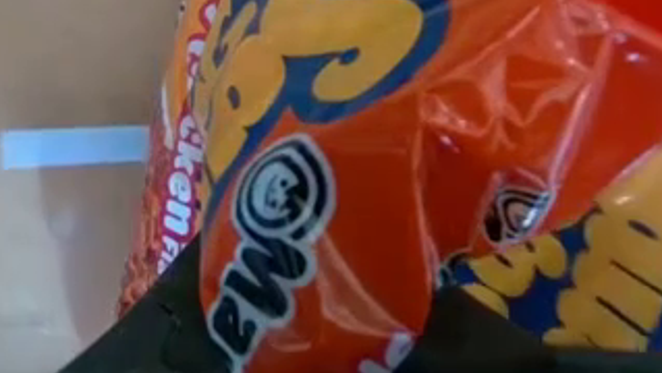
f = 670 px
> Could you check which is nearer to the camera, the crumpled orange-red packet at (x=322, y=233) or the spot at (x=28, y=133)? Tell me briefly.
The nearer one is the crumpled orange-red packet at (x=322, y=233).
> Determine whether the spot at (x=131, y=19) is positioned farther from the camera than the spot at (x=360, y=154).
Yes.
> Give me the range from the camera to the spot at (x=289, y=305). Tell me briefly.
It's 66 millimetres away.
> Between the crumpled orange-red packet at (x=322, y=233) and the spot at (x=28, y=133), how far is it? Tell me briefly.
103 millimetres or so.
